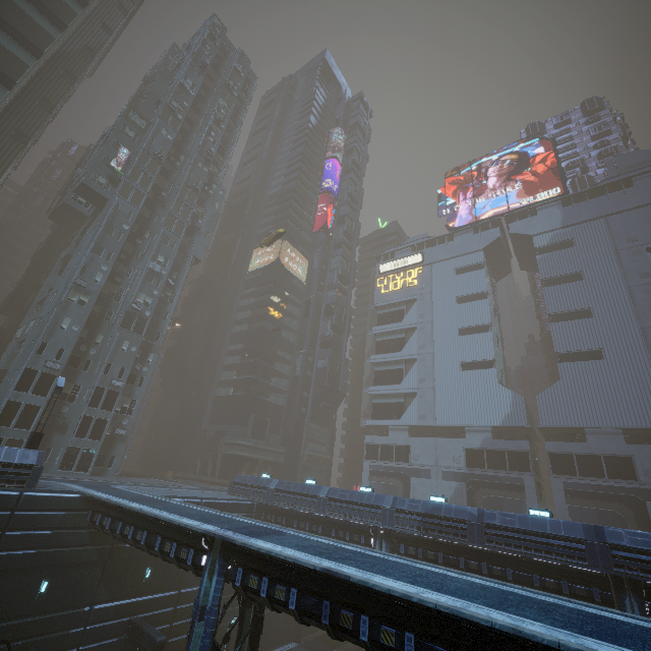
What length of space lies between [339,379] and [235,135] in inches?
1930

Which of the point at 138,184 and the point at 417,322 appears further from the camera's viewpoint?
the point at 417,322

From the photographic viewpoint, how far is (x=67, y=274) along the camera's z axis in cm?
3509

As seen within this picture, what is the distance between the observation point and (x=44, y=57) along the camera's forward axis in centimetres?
3738

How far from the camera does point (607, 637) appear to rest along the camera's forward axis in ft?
24.1

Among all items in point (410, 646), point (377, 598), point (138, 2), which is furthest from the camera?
point (138, 2)

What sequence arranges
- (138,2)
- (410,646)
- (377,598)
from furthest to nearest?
(138,2)
(377,598)
(410,646)

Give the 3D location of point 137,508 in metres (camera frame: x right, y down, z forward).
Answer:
(-9.66, 9.40, 16.75)

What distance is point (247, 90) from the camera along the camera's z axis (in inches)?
2534

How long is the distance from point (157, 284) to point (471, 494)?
162 ft

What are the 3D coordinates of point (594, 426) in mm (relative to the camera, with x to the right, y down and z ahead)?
(31900, 12000, 38594)

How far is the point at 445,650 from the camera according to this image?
26.6ft

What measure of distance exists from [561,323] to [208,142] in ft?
195

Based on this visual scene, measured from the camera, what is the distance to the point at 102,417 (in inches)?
1337

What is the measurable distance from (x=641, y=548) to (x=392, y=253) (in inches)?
2356

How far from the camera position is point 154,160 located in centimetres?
4384

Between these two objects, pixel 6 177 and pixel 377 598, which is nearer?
pixel 377 598

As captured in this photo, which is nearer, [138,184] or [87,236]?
[87,236]

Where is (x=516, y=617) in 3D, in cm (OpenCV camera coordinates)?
(458, 702, 781)

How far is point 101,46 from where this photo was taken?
151ft

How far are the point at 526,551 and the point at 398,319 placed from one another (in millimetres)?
45826

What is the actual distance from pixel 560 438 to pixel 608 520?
973cm

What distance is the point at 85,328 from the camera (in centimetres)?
3547
